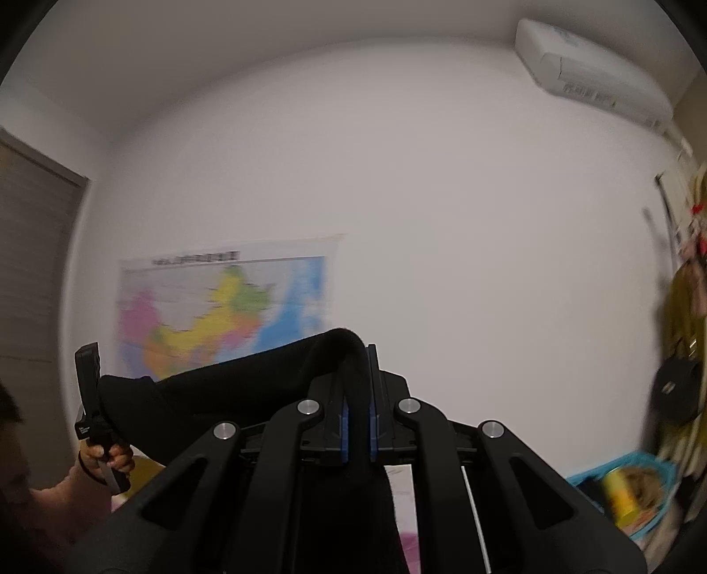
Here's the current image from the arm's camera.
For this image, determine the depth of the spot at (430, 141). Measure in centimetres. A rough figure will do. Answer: 63
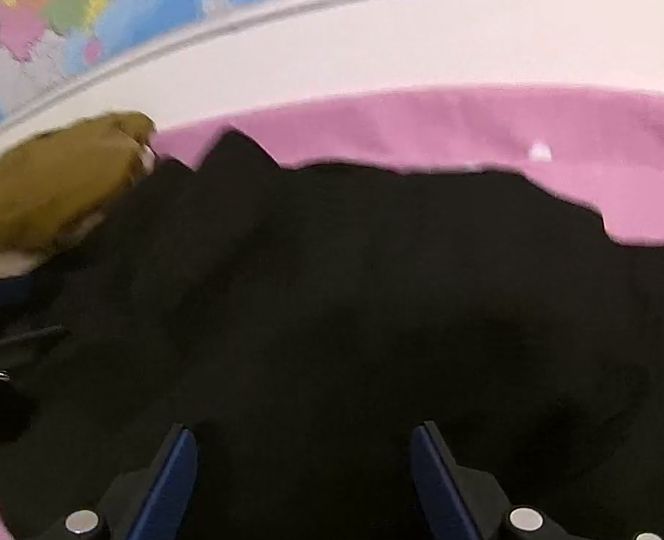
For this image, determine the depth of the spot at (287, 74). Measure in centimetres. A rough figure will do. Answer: 44
